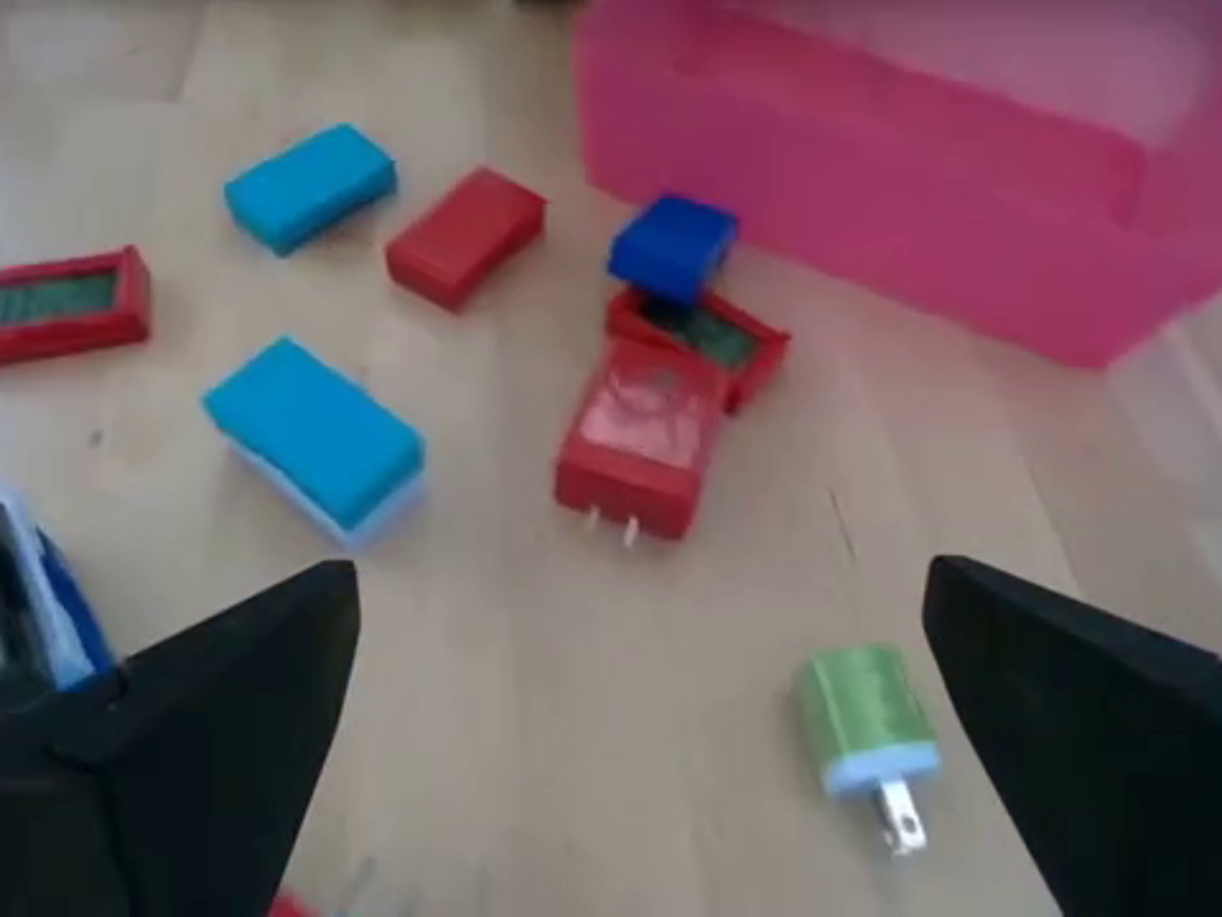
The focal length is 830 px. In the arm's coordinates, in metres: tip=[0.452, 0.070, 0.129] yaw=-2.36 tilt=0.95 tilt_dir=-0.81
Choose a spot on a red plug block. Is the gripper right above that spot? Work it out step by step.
Red plug block: at (472, 230)
Spot straight below the gripper: (601, 813)
Gap right in the image: about -0.049 m
Gap up in the image: about 0.206 m
Image right, in the arm's axes = (cos(yaw), sin(yaw)) = (cos(-2.36), sin(-2.36)) = (-0.710, -0.704)
Image up, in the arm's axes = (-sin(yaw), cos(yaw)) = (0.704, -0.710)
Move = gap right * image right + gap up * image up = -0.049 * (-0.710, -0.704) + 0.206 * (0.704, -0.710) = (0.180, -0.112) m
Target = tip + move = (0.452, 0.070) + (0.180, -0.112) = (0.632, -0.042) m
Length of the move = sqrt(0.180^2 + (-0.112)^2) = 0.212 m
Lined up (within 0.02 m)? 0.212 >= 0.02, so no
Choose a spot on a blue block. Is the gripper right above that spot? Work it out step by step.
Blue block: at (332, 174)
Spot straight below the gripper: (601, 813)
Gap right in the image: about -0.108 m
Gap up in the image: about 0.236 m
Image right, in the arm's axes = (cos(yaw), sin(yaw)) = (cos(-2.36), sin(-2.36)) = (-0.710, -0.704)
Image up, in the arm's axes = (-sin(yaw), cos(yaw)) = (0.704, -0.710)
Move = gap right * image right + gap up * image up = -0.108 * (-0.710, -0.704) + 0.236 * (0.704, -0.710) = (0.243, -0.092) m
Target = tip + move = (0.452, 0.070) + (0.243, -0.092) = (0.695, -0.022) m
Length of the move = sqrt(0.243^2 + (-0.092)^2) = 0.260 m
Lined up (within 0.02 m)? 0.260 >= 0.02, so no
